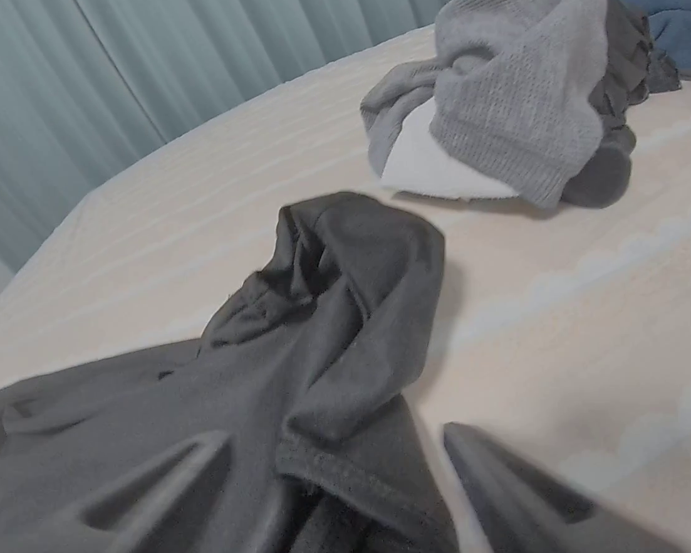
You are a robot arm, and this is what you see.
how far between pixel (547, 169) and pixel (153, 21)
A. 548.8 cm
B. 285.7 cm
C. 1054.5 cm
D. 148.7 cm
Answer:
D
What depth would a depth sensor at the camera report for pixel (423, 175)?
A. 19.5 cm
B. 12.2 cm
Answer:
A
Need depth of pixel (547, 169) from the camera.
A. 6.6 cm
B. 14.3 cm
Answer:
B
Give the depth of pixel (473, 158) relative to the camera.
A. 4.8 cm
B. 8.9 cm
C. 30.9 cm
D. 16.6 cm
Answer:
D
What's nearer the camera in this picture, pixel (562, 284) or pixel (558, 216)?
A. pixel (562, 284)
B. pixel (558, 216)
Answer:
A
